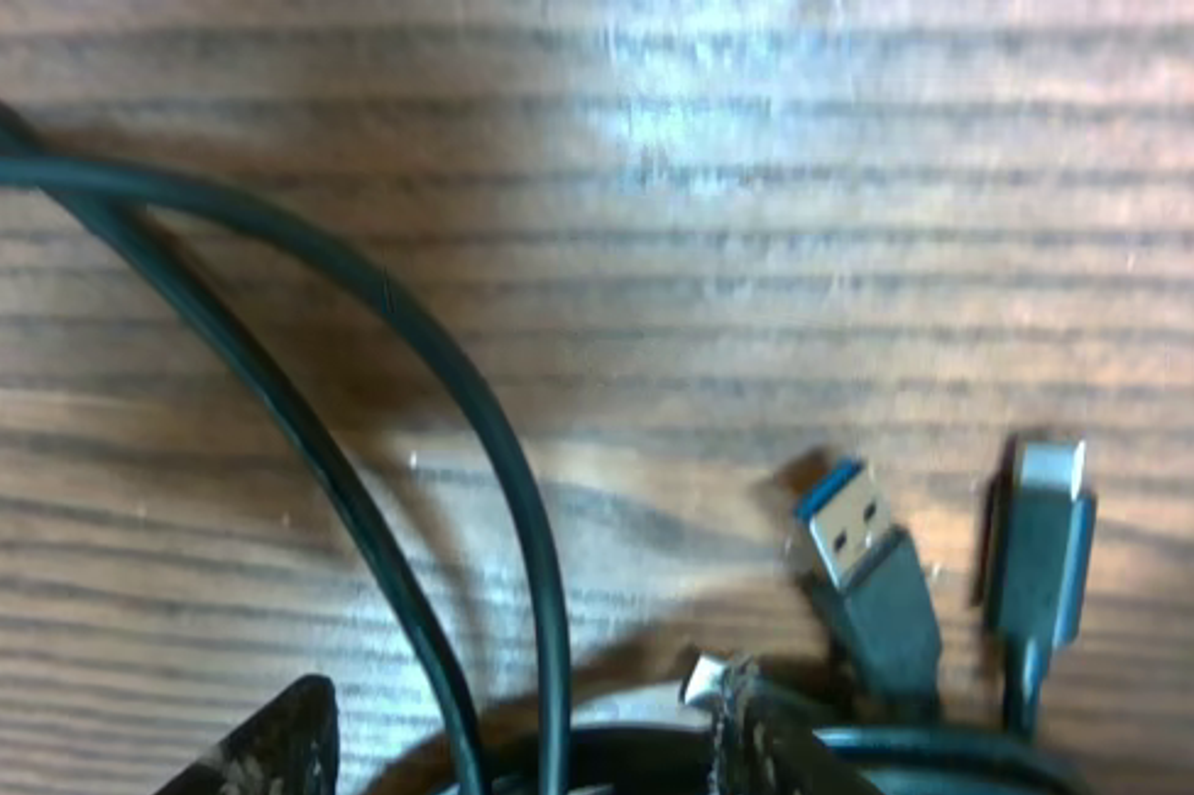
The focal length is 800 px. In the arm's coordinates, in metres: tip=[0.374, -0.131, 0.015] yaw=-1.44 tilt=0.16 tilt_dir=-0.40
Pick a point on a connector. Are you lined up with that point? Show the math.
Connector: at (1041, 497)
Where the gripper would land: (523, 631)
Offset right in the image ≈ 0.072 m
Offset up in the image ≈ 0.021 m
Image right, in the arm's axes = (cos(yaw), sin(yaw)) = (cos(-1.44), sin(-1.44)) = (0.130, -0.991)
Image up, in the arm's axes = (-sin(yaw), cos(yaw)) = (0.991, 0.130)
Move = offset right · image right + offset up · image up = 0.072 · (0.130, -0.991) + 0.021 · (0.991, 0.130) = (0.030, -0.069) m
New position = tip + move = (0.374, -0.131) + (0.030, -0.069) = (0.404, -0.200) m
Distance to move = √(0.030² + (-0.069)²) = 0.075 m
Lined up (within 0.02 m)? 0.075 ≥ 0.02, so no
